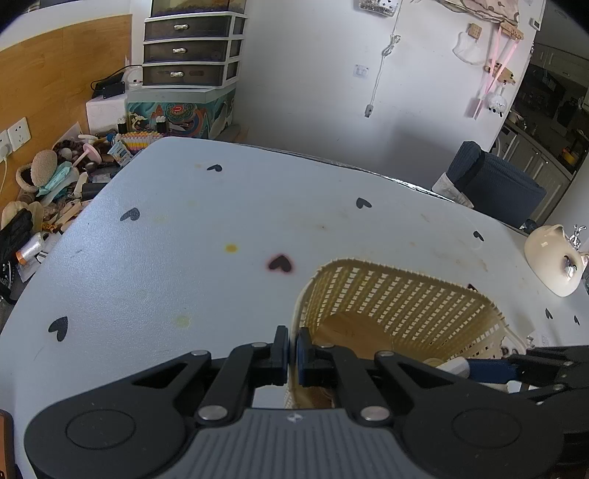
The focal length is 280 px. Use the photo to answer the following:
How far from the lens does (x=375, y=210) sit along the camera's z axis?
422 mm

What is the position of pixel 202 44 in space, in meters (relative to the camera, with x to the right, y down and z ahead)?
(-0.297, -0.731, 0.632)

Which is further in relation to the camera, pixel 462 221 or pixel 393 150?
pixel 393 150

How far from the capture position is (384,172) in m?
1.134

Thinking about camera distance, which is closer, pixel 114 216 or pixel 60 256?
pixel 60 256

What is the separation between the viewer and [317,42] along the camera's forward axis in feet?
2.496

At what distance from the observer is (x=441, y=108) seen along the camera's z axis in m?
0.859

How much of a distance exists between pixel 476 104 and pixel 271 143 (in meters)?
0.924

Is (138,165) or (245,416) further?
(138,165)

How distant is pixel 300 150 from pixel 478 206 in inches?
30.13

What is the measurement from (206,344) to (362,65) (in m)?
1.074

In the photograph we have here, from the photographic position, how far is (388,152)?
1.063 m

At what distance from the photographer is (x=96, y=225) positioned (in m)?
0.300

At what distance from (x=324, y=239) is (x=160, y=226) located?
8.46 inches

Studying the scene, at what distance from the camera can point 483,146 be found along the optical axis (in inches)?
36.14

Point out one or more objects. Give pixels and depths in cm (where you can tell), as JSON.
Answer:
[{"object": "cream teapot", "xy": [553, 258]}, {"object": "table", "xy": [184, 258], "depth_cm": 29.6}, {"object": "basket", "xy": [397, 294], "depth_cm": 20.7}]

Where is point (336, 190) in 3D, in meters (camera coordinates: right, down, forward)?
(0.072, -0.131, 0.438)

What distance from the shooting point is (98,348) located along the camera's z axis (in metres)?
0.207
